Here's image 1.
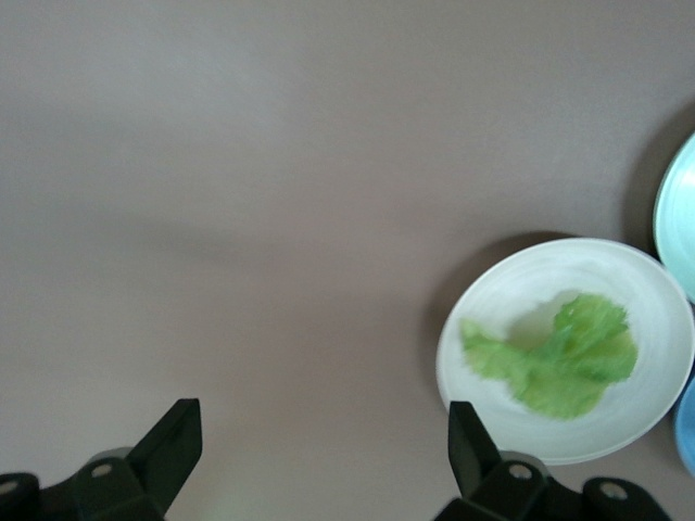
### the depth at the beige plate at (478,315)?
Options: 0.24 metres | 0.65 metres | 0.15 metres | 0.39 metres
0.39 metres

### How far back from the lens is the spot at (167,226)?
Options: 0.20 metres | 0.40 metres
0.40 metres

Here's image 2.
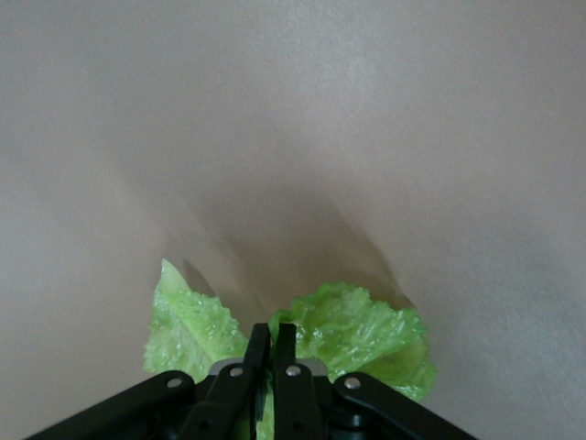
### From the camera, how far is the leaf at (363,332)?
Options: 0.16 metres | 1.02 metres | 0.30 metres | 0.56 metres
0.16 metres

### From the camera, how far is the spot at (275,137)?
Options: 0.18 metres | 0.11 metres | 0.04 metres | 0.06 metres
0.18 metres

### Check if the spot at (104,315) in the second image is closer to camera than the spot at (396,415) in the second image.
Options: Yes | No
No

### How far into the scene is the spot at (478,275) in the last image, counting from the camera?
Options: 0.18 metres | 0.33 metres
0.18 metres

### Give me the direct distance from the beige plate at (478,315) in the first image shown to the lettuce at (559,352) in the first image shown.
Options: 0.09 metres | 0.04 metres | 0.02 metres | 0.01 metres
0.09 metres

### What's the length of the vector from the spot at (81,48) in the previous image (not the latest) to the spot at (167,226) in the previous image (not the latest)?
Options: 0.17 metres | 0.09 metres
0.17 metres

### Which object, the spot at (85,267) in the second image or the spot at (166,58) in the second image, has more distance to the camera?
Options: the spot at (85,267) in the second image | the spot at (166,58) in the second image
the spot at (85,267) in the second image

